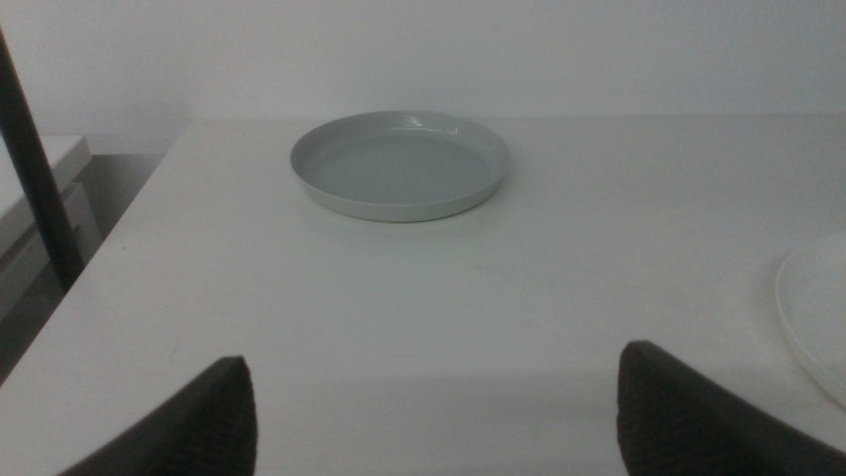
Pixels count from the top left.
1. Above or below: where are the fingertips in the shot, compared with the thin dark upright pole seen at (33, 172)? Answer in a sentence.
In the shot, the fingertips are below the thin dark upright pole seen at (33, 172).
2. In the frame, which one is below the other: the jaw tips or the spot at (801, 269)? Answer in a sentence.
The jaw tips appear below the spot at (801, 269) in the frame.
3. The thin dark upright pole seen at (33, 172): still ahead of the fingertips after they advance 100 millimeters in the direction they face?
Yes.
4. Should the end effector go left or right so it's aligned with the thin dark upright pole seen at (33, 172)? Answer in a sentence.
Measured against the claw, the thin dark upright pole seen at (33, 172) lies left.
